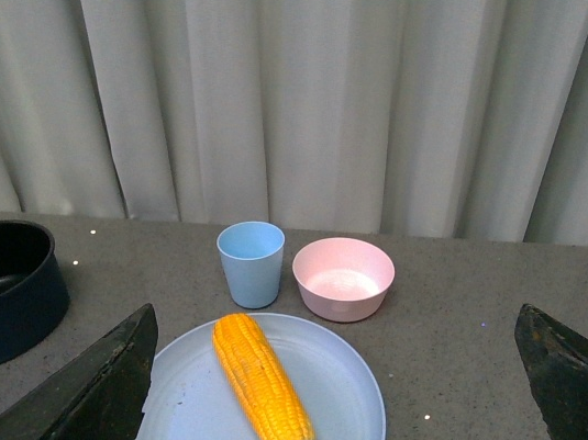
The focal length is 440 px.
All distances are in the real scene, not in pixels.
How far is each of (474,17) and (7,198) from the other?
74.7cm

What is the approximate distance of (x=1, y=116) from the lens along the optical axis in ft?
2.15

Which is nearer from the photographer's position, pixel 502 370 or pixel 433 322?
pixel 502 370

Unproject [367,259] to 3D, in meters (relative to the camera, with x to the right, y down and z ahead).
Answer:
(0.094, 0.051, 0.560)

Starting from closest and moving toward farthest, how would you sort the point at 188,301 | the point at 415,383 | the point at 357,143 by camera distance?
the point at 415,383 → the point at 188,301 → the point at 357,143

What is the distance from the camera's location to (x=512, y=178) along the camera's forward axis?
618 millimetres

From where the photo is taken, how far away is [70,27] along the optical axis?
1.816ft

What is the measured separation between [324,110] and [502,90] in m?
0.24

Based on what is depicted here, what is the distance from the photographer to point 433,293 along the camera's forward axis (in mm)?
547

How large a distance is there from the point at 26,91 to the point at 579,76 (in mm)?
742

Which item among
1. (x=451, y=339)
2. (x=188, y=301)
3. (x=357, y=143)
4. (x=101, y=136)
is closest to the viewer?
(x=451, y=339)

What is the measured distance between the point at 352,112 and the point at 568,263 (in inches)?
14.36

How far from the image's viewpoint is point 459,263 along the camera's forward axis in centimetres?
60.0

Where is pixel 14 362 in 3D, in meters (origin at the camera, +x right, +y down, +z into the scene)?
(-0.295, 0.151, 0.458)

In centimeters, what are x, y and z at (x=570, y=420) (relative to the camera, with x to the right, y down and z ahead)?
(5.3, 3.8, 8.3)

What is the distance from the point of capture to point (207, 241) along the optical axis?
646mm

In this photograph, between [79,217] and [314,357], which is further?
[79,217]

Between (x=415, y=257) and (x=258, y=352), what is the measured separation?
0.30 meters

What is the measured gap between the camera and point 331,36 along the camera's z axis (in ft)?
1.72

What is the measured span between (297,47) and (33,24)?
33.1 cm

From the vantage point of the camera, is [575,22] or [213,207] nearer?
[575,22]

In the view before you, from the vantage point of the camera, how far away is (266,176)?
64.1 cm

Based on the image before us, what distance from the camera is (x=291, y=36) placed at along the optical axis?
54.6 centimetres
